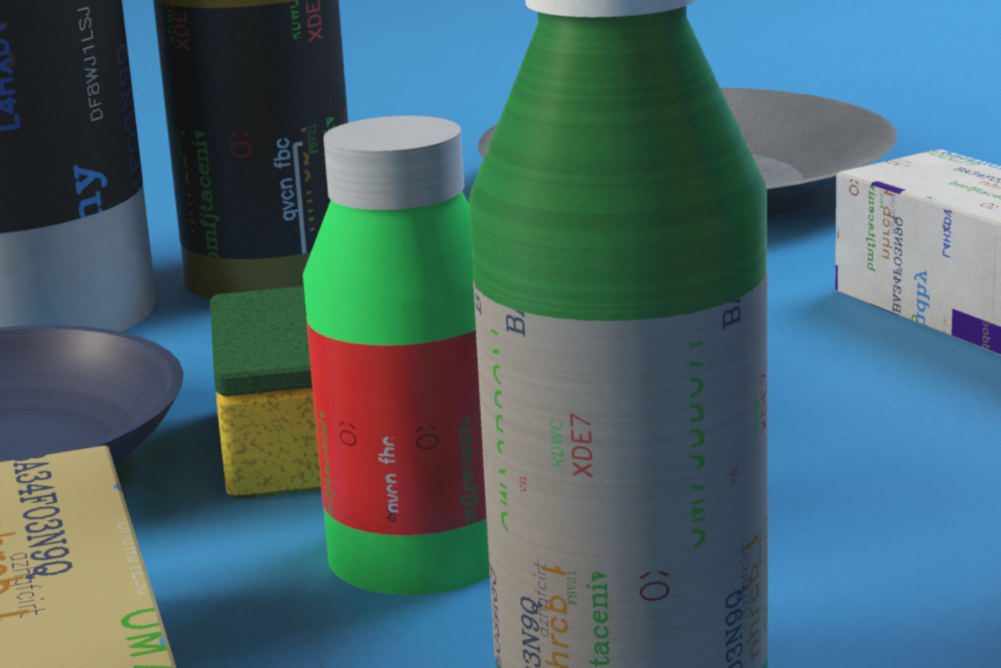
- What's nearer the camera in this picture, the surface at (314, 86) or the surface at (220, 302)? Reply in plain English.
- That's the surface at (220, 302).
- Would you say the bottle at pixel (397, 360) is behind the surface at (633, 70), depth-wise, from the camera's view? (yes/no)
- Yes
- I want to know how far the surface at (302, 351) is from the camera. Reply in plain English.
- Close to 19.4 inches.
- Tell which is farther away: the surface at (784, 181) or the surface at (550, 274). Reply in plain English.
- the surface at (784, 181)
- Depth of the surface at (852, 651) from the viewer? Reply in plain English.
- Somewhere near 16.1 inches.
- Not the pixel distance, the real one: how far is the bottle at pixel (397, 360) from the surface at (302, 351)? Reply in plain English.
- Straight line: 3.0 inches.
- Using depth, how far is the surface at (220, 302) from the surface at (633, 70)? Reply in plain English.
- Approximately 9.0 inches.
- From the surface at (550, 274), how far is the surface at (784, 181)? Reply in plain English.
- Estimated: 16.0 inches.
